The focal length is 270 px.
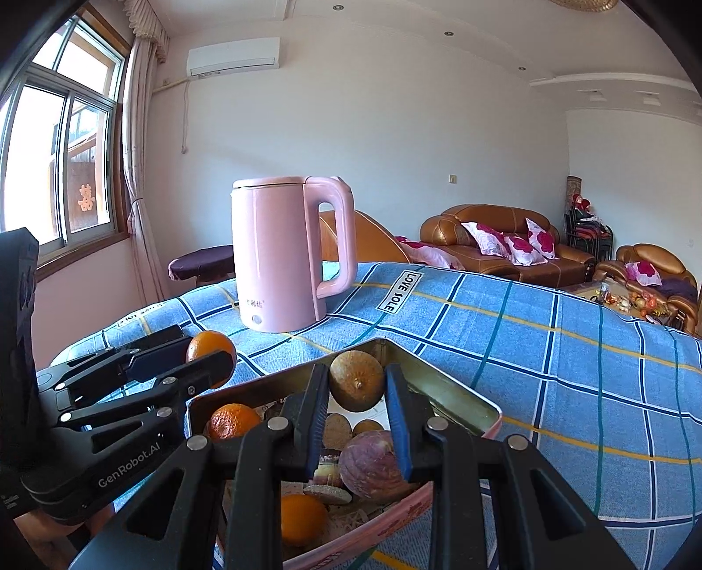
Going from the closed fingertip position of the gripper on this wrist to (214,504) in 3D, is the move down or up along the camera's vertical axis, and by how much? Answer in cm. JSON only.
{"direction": "down", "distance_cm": 1.9}

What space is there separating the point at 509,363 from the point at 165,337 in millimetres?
455

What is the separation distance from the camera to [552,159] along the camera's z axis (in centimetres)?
269.0

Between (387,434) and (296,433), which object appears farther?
(387,434)

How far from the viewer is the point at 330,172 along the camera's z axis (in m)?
2.099

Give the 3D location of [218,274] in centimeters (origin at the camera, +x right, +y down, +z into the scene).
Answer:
(-91.5, -18.4, 164.8)

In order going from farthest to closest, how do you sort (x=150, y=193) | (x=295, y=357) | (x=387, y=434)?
(x=150, y=193) → (x=295, y=357) → (x=387, y=434)

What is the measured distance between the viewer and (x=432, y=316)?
1.169 feet

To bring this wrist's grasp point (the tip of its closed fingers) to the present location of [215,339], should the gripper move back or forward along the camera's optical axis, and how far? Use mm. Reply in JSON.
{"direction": "forward", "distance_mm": 28}

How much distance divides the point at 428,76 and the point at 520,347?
115.81 inches

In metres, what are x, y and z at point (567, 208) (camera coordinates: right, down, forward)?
(3.145, -1.374, 2.871)

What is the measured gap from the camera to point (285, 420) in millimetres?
78

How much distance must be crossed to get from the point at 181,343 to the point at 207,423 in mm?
76

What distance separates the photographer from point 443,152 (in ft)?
7.551

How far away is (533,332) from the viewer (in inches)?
11.39

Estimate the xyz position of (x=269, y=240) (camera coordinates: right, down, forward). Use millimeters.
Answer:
(-110, -80, 333)

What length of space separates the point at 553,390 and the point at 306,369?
0.839 ft

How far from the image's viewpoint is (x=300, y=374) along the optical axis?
0.229 meters

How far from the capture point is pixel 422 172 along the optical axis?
232.0 cm

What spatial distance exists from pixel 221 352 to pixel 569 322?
389 mm

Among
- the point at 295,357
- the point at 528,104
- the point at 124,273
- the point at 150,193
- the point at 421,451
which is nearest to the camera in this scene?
the point at 421,451

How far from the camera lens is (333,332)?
0.366 m

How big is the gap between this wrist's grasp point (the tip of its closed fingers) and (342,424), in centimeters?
7.3

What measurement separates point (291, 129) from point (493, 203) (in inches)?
89.67

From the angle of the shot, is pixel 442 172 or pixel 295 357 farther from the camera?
pixel 442 172

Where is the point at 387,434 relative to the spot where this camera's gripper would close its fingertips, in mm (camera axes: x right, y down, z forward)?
(17, 35, 4)

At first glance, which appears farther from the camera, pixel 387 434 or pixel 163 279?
pixel 163 279
